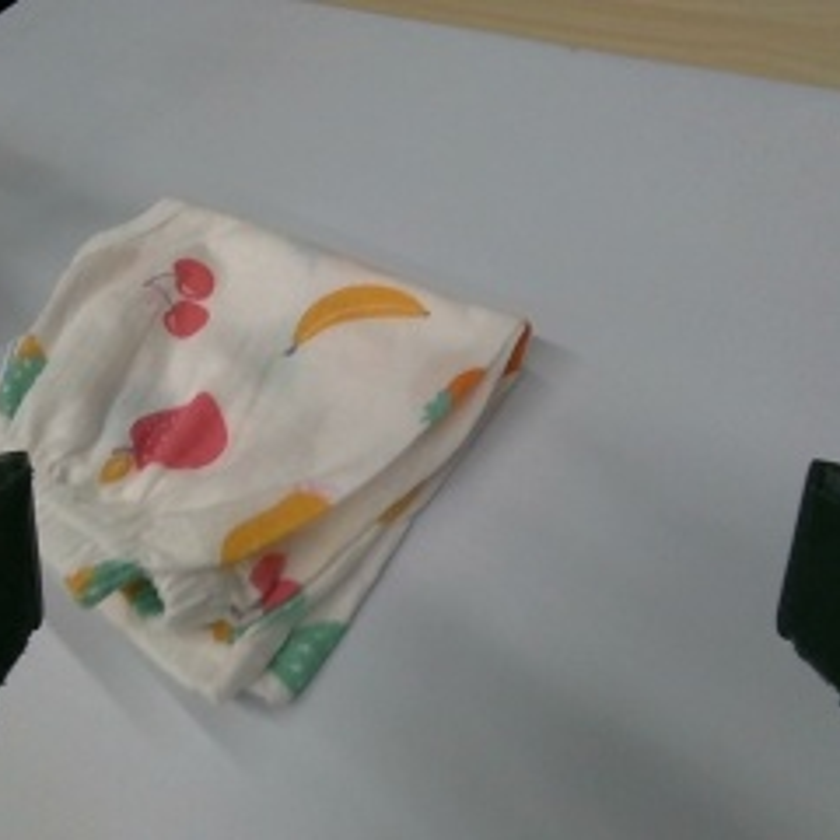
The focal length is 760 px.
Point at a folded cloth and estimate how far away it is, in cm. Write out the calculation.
Pixel: (246, 435)
Opposite edges: (95, 613), (335, 256)
Size in pixels = sqrt((335 - 95)**2 + (613 - 256)**2) = 430 px
Actual size ~ 13.7 cm
Distance from the camera = focal length * actual size / size in pixels = 760 * 13.7 / 430 = 24.2 cm
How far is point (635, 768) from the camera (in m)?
0.161
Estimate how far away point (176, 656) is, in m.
0.197
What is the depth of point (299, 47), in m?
0.391
